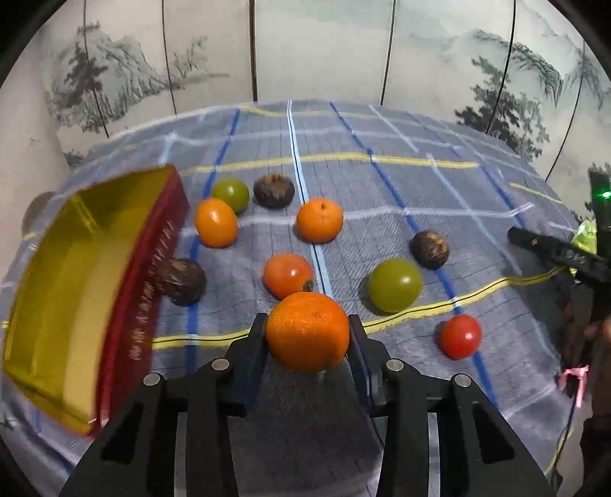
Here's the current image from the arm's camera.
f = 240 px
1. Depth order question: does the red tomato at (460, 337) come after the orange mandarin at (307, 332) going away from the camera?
Yes.
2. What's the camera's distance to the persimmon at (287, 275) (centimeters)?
It's 13.9 centimetres away.
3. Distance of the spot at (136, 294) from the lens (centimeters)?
The spot at (136, 294) sits about 12.1 centimetres away.
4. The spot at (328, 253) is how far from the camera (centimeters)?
About 18.1 centimetres.
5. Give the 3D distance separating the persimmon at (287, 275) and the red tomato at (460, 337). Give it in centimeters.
It's about 11.5 centimetres.
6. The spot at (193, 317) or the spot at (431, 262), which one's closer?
It's the spot at (193, 317).
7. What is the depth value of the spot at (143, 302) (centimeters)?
Roughly 12.7 centimetres from the viewpoint.
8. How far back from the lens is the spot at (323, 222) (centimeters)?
It's roughly 17.3 centimetres from the lens.
